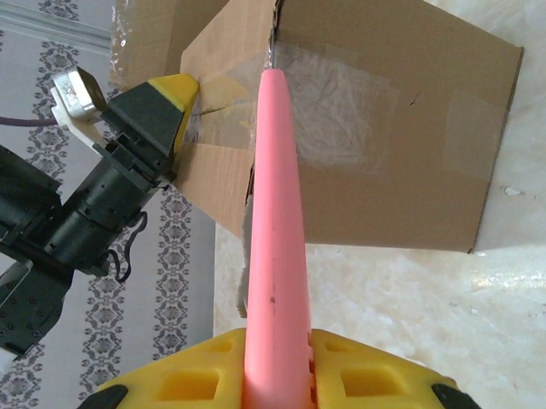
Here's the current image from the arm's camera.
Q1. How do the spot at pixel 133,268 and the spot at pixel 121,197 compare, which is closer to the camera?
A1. The spot at pixel 121,197.

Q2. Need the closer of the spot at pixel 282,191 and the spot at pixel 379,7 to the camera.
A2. The spot at pixel 282,191.

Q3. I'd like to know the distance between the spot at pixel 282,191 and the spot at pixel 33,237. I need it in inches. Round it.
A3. About 12 inches.

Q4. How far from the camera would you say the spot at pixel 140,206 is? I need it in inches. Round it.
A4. About 13 inches.

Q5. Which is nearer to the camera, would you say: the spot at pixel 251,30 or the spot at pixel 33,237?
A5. The spot at pixel 251,30.

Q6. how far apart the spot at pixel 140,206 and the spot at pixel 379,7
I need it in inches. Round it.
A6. About 10 inches.

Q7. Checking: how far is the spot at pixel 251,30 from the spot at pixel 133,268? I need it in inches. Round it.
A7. About 27 inches.

